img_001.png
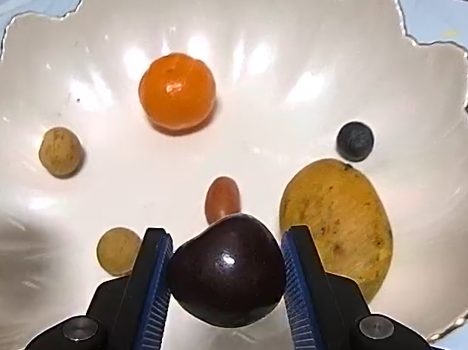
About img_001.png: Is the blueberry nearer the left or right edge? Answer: Right
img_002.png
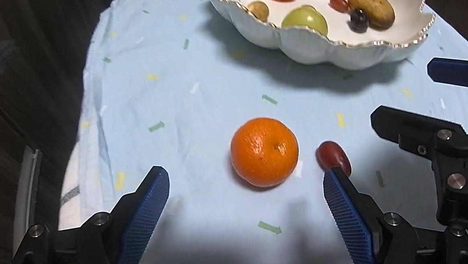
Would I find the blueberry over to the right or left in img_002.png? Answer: Right
